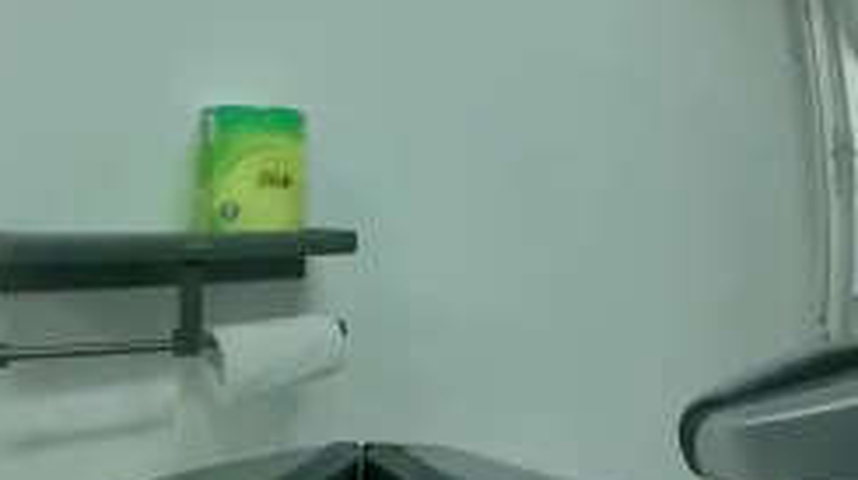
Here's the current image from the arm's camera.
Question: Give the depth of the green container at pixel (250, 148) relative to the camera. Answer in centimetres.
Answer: About 40.3cm.

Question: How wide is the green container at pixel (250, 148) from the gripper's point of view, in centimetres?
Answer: 8.0cm wide.

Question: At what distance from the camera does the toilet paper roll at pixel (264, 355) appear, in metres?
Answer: 0.387m or so.

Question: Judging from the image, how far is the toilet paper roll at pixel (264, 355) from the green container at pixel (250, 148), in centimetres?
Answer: They're about 15.9cm apart.

